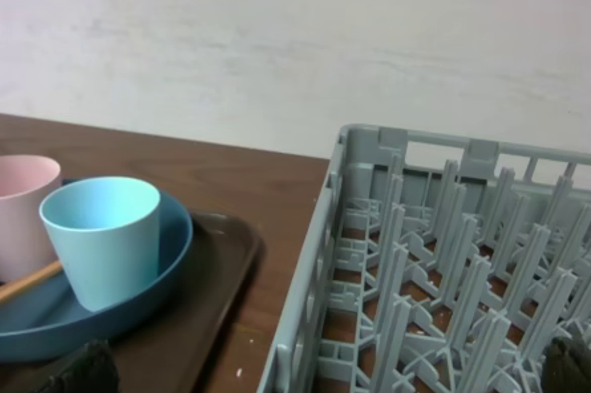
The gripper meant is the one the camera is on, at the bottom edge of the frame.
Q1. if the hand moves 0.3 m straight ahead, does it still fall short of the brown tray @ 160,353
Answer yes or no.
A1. No

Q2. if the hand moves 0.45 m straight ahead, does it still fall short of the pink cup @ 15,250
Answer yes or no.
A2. No

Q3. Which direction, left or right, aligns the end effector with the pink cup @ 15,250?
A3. Left, judging by the image.

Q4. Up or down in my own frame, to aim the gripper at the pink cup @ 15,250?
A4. In gripper coordinates, pointing straight at the pink cup @ 15,250 requires the gripper to move down.

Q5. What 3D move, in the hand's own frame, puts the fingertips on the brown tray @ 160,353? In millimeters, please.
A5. Go 113 mm to the left, 139 mm down and 161 mm forward.

